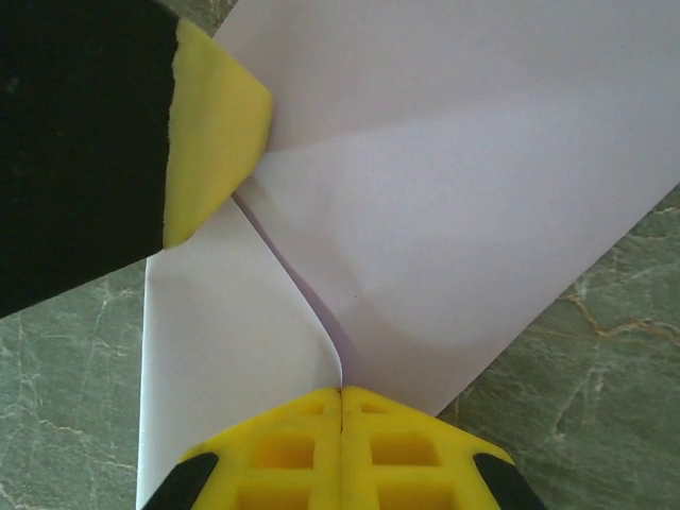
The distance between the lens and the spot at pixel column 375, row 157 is 9.4 cm.
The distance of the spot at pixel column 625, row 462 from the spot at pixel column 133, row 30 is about 11.4 cm.
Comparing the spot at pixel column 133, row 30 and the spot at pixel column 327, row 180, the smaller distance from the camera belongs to the spot at pixel column 133, row 30.
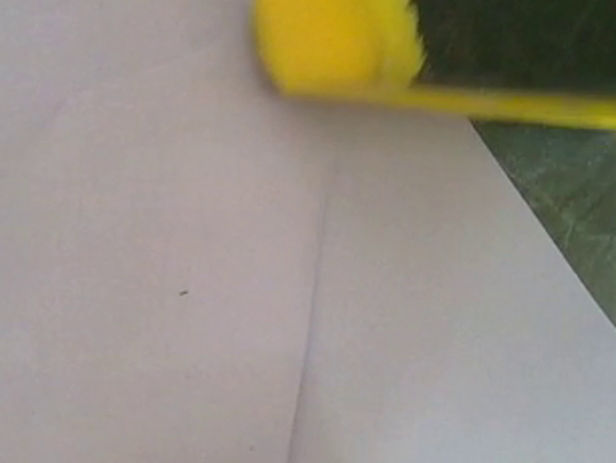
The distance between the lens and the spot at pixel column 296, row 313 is 10.8 cm.
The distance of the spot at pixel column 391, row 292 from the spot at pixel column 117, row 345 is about 4.0 cm.
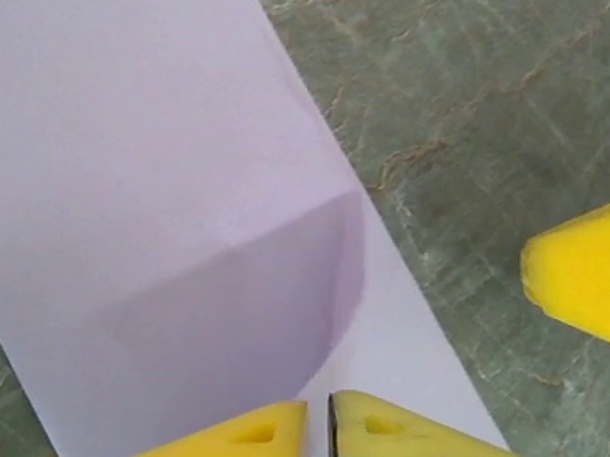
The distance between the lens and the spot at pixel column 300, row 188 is 17.3 cm.
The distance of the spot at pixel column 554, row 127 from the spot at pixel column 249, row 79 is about 11.5 cm.
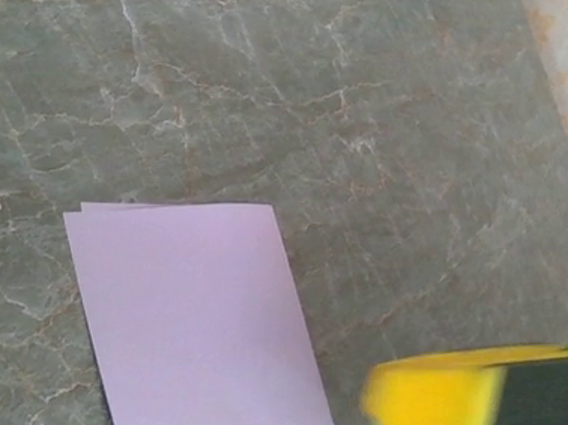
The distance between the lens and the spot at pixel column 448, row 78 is 45.8 cm.
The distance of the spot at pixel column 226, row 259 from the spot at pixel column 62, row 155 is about 7.6 cm.
